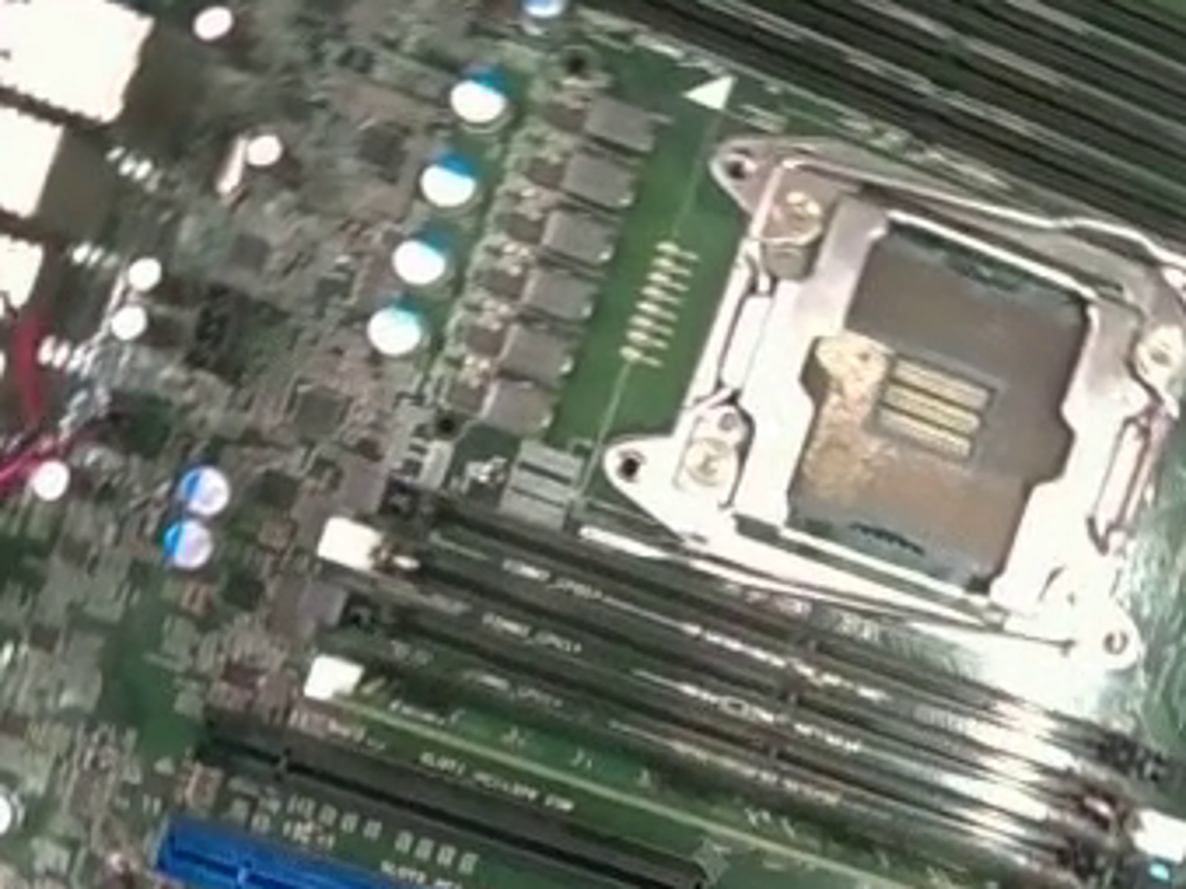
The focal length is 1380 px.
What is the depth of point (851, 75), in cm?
24.0
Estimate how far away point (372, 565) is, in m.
0.226
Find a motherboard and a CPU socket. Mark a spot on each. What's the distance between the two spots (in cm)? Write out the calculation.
Motherboard: at (809, 400), depth ≈ 23.9 cm
CPU socket: at (942, 379), depth ≈ 24.6 cm
Offset in the image plane ≈ 2.4 cm
Depth offset = 24.6 - 23.9 = 0.7 cm
Total distance = √(offset in the image plane² + depth offset²) = √(2.4² + 0.7²) = 2.5 cm
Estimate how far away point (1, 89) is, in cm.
20.2
